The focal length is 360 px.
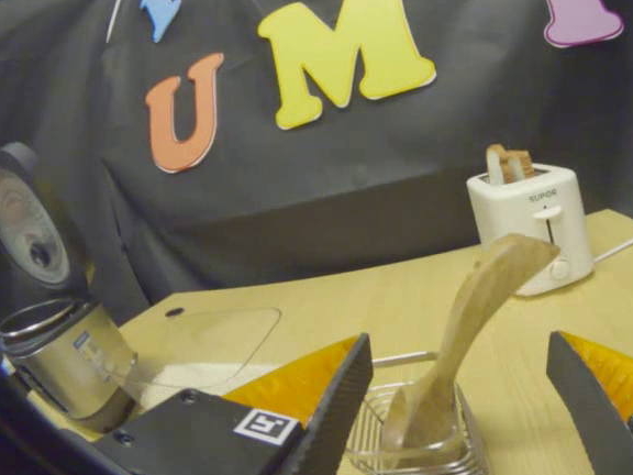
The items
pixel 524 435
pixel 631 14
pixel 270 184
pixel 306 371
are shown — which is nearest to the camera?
pixel 306 371

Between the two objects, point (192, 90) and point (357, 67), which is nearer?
point (357, 67)

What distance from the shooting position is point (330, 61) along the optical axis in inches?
24.41

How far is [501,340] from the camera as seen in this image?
338 millimetres

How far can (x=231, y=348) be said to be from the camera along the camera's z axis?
1.825 ft

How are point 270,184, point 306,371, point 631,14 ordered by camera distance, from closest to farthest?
point 306,371, point 631,14, point 270,184

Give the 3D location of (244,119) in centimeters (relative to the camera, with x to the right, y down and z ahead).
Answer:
(-17.5, -28.2, 75.5)

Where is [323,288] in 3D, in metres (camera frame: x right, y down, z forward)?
(0.011, 0.110, 0.695)

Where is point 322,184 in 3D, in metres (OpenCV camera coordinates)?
(0.010, -0.117, 0.704)

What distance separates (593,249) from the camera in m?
0.427

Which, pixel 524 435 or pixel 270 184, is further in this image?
pixel 270 184

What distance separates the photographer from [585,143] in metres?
0.466

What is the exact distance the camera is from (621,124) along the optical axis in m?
0.418

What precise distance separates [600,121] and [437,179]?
31.7 cm

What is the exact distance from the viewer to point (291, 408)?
3.98 inches

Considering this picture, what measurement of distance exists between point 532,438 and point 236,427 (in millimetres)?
235

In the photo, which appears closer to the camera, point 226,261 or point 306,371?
point 306,371

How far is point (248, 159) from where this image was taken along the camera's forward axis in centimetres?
77.4

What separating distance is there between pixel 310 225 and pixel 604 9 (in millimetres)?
739

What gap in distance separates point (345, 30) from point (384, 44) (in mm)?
91

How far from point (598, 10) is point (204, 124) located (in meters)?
0.871

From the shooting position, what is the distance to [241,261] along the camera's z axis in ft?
2.905

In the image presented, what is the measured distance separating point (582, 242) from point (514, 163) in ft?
0.519
